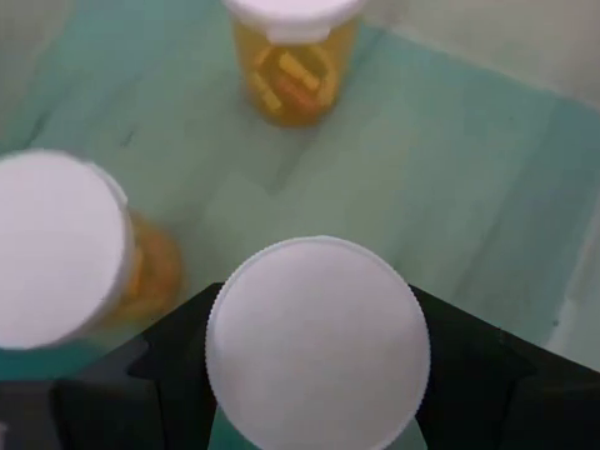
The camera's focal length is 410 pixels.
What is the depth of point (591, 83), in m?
0.168
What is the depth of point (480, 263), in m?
0.156
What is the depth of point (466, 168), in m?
0.163
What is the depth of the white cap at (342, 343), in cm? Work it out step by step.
Actual span ~ 4.0 cm
Endpoints: (206, 343), (428, 343)
Span in pixels = 428 - 206 = 222 px
Distance = focal length * actual span / span in pixels = 410 * 4.0 / 222 = 7.4 cm
